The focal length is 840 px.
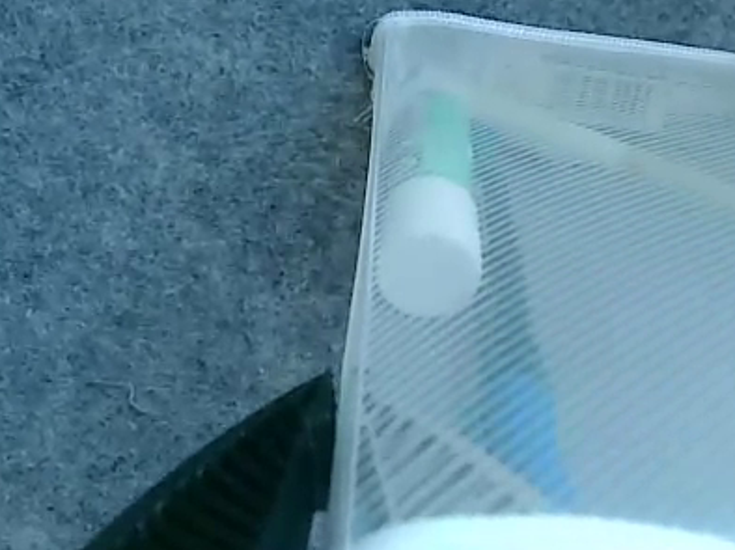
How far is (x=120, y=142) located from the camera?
0.24 metres

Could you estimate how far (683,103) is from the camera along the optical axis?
23.2cm

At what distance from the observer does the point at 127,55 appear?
9.17 inches

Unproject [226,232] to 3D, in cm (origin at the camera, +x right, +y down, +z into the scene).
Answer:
(-4.1, -1.2, 24.4)

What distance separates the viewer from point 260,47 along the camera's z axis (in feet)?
0.77

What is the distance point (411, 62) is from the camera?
9.21 inches

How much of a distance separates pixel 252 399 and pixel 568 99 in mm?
125

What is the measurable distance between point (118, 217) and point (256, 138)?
45mm

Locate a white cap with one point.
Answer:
(428, 213)

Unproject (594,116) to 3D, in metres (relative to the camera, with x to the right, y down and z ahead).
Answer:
(0.062, -0.043, 0.232)

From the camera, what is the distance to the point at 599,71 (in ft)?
0.76

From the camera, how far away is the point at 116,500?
259mm

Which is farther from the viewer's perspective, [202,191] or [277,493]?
[202,191]

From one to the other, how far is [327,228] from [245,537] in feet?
0.50

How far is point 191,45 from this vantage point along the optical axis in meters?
0.23

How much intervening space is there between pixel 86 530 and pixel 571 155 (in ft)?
0.60

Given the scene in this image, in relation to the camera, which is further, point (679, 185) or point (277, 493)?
point (679, 185)

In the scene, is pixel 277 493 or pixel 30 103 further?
pixel 30 103
